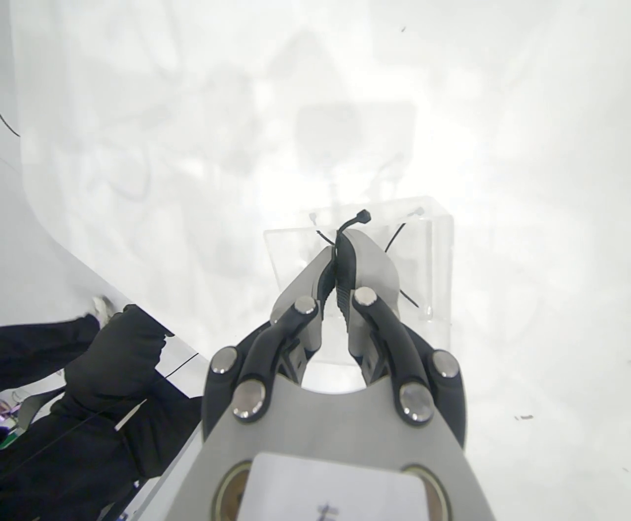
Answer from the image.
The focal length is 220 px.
farther from camera: the spot at pixel (550, 297) or the spot at pixel (458, 335)? Answer: The spot at pixel (458, 335).
Is the spot at pixel (80, 426) more remote from the camera than the spot at pixel (436, 84)? Answer: Yes.
The spot at pixel (551, 268) is how far from the camera? Answer: 12.4 centimeters.
What's the distance between the spot at pixel (436, 84) and the spot at pixel (458, 335)? Answer: 15.4 centimeters.
Give the depth of the spot at pixel (495, 139) relative to the camera. Answer: 11.0 centimeters.
